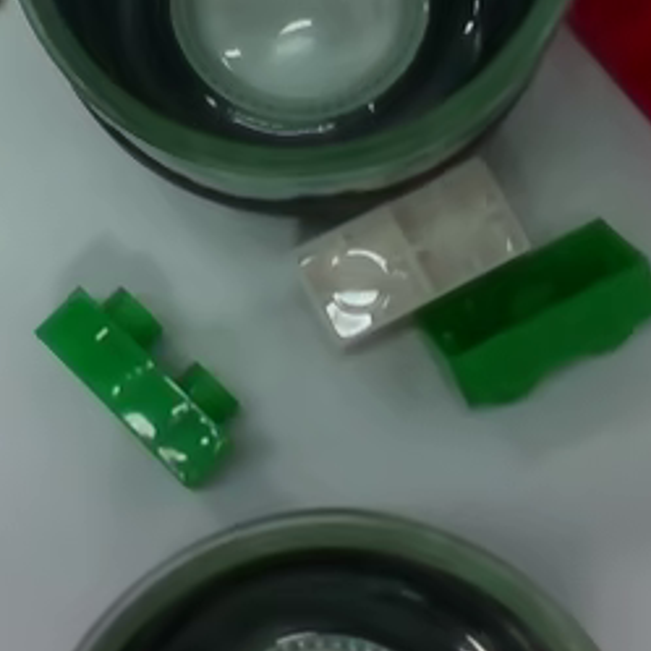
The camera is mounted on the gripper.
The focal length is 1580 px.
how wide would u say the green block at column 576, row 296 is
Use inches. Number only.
0.7

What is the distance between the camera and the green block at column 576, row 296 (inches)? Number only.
8.8

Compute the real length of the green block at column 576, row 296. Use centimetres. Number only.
3.2

